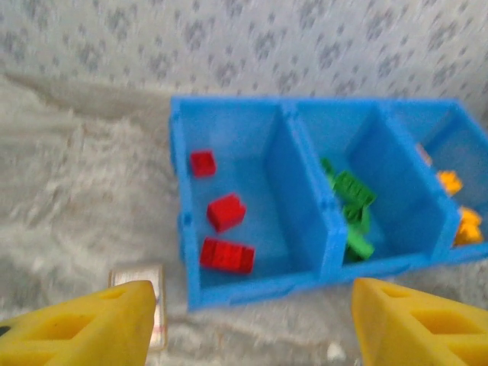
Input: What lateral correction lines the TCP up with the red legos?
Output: 3.3 cm to the left to line up with the red legos.
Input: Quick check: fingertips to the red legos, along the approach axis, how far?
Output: Close to 25.8 cm.
